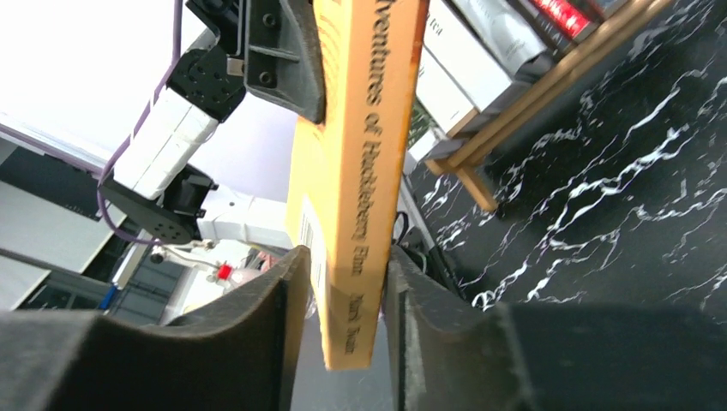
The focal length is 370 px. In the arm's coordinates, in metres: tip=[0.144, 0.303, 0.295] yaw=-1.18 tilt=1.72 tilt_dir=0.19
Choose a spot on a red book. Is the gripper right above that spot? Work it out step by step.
Red book: pixel (576, 27)
Spot straight below the gripper: below the image
Offset right in the image ≈ 0.156 m
Offset up in the image ≈ 0.266 m
Image right, in the arm's axes = (cos(yaw), sin(yaw)) = (cos(-1.18), sin(-1.18)) = (0.381, -0.925)
Image up, in the arm's axes = (-sin(yaw), cos(yaw)) = (0.925, 0.381)
Move = offset right · image right + offset up · image up = 0.156 · (0.381, -0.925) + 0.266 · (0.925, 0.381) = (0.305, -0.043) m
Goal = tip + move = (0.144, 0.303) + (0.305, -0.043) = (0.449, 0.260) m
Length of the move = √(0.305² + (-0.043)²) = 0.308 m
Lined up (within 0.02 m)? 0.308 ≥ 0.02, so no
